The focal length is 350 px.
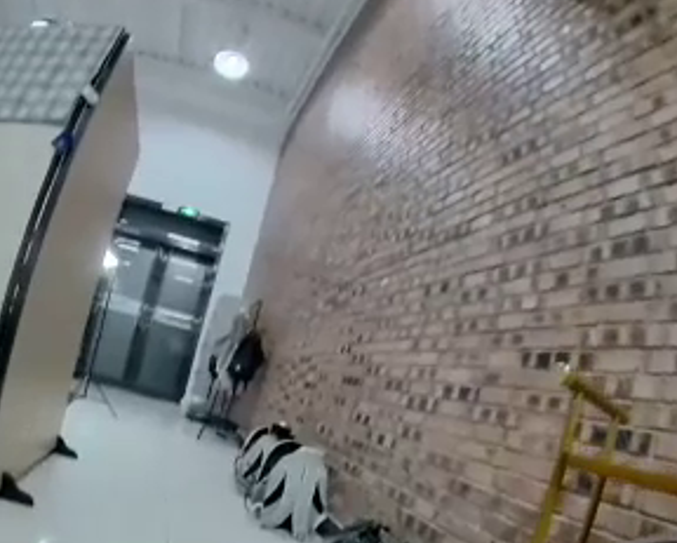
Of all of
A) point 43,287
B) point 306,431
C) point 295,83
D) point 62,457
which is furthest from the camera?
point 295,83

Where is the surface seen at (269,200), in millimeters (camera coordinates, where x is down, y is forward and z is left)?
(-1295, 6521, 1196)

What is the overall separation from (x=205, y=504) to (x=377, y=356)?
3.730 ft

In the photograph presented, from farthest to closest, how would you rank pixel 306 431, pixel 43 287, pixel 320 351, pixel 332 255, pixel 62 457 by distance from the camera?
pixel 332 255 > pixel 320 351 > pixel 306 431 > pixel 62 457 > pixel 43 287

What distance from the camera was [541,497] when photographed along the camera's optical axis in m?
0.795

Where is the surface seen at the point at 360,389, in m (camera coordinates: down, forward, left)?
(0.580, 1.762, -0.130)

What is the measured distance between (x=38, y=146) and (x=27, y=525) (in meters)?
1.248

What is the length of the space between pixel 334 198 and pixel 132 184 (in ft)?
13.920

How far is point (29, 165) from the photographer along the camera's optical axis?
0.886 metres

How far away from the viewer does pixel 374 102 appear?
121.78 inches

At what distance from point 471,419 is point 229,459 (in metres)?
2.212

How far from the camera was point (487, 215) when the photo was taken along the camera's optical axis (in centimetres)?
147.1

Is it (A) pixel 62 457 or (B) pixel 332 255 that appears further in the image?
(B) pixel 332 255

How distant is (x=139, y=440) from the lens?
2.147 meters

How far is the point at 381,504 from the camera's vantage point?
1250 millimetres

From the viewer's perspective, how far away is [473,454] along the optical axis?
1043mm

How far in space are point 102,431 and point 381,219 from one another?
2459mm

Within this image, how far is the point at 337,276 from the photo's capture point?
2.587m

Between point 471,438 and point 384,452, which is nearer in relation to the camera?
point 471,438

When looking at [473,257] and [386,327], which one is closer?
[473,257]

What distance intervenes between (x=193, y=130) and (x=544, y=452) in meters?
6.991

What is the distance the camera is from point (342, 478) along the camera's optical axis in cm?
155.7

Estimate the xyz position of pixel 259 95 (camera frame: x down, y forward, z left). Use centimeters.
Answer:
(-356.1, 704.5, 136.9)
